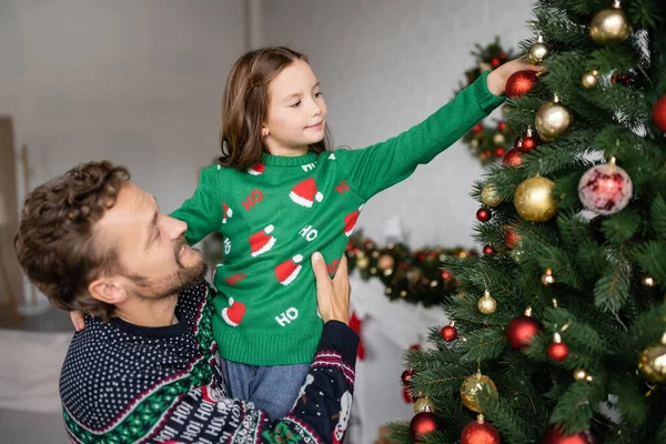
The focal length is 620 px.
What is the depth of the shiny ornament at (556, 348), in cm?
83.5
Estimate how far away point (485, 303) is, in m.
1.038
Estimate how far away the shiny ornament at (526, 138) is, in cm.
103.1
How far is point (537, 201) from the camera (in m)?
0.904
